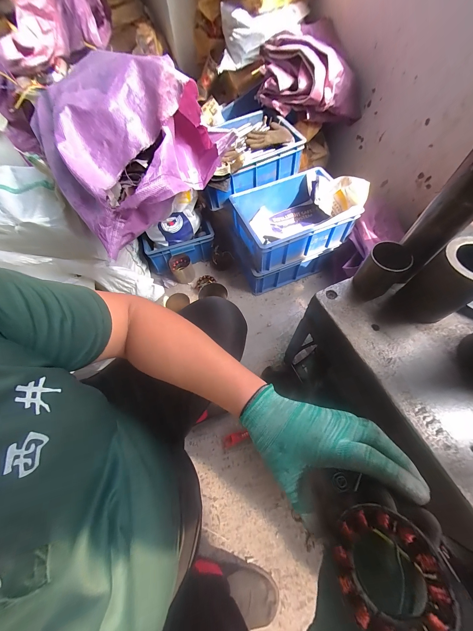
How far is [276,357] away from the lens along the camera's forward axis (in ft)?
2.88

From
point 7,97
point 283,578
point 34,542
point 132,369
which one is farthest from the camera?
point 7,97

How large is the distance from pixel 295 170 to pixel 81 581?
1.13 m

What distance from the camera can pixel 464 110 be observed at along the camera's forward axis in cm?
71.7

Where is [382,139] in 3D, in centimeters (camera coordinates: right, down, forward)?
(60.5, -73.1, 97.1)

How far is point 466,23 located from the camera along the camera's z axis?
648 millimetres

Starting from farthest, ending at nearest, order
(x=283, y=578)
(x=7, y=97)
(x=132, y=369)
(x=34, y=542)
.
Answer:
(x=7, y=97) → (x=283, y=578) → (x=132, y=369) → (x=34, y=542)

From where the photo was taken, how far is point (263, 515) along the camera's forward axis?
2.216 ft

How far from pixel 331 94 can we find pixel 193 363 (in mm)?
1047

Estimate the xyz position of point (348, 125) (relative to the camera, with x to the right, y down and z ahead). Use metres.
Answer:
(0.501, -0.849, 1.049)

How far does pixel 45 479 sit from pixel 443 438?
51.2 cm

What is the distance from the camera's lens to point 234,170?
2.617 feet

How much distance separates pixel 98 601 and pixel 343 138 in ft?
5.03

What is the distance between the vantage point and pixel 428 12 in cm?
72.1

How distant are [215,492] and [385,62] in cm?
155.8

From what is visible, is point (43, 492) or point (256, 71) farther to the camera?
point (256, 71)

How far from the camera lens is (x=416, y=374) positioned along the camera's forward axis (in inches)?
16.16

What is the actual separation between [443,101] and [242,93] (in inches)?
32.42

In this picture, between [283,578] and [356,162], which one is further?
[356,162]

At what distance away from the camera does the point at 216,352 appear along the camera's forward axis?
1.127 ft

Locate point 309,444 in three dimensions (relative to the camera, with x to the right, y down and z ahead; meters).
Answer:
(0.075, 0.133, 0.242)

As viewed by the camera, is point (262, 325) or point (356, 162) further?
point (356, 162)

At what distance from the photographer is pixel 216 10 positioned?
1.07 m
